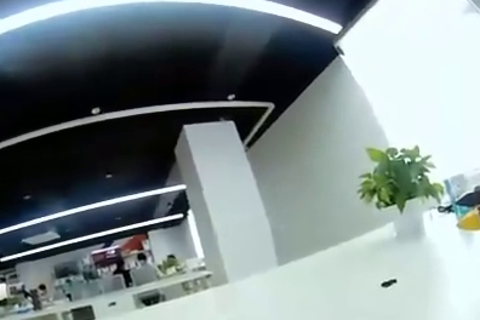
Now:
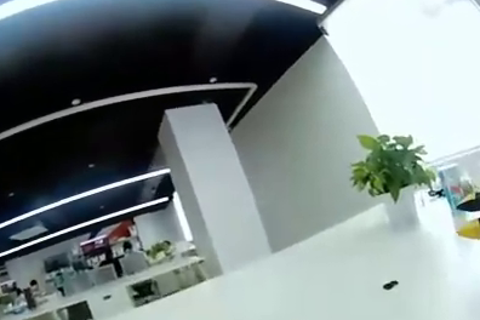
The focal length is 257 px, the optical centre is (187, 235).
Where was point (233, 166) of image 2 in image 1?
[247, 184]
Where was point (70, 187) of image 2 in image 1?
[87, 195]
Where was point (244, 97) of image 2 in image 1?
[261, 116]
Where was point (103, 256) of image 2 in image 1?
[114, 267]
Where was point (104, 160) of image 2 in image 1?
[121, 172]
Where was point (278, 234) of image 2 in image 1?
[288, 251]
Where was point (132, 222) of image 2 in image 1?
[146, 236]
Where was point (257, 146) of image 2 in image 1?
[273, 165]
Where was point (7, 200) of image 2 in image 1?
[23, 202]
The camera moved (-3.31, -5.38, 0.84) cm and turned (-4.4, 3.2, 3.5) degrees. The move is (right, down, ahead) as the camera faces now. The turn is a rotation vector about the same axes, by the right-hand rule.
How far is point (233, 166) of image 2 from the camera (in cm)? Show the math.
Match in image 1: (247, 184)
Lens distortion: small
Without the rotation = (247, 184) rotated by (4.4, -3.2, -3.5) degrees = (229, 161)
Shift in y = 161 - 166 = -5 px, too small to triangulate
Estimated depth ≈ 282.3 cm
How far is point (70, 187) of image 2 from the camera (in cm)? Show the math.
Match in image 1: (87, 195)
Lens distortion: too large to triangulate
Estimated depth ≈ 380.8 cm
